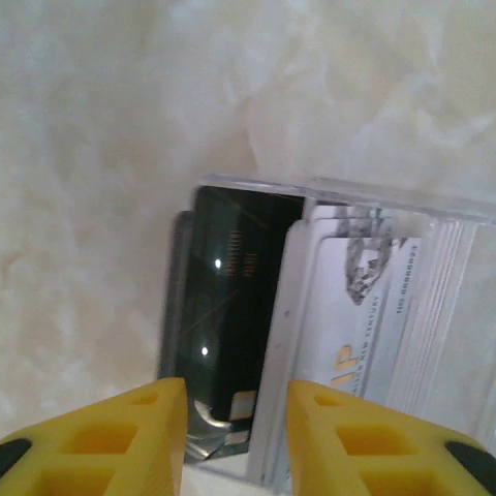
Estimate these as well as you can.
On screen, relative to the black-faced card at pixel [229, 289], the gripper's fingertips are lower.
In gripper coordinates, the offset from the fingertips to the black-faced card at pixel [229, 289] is 2mm left, 6mm up and 39mm forward.
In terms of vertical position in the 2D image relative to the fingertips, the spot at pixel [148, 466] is further down.
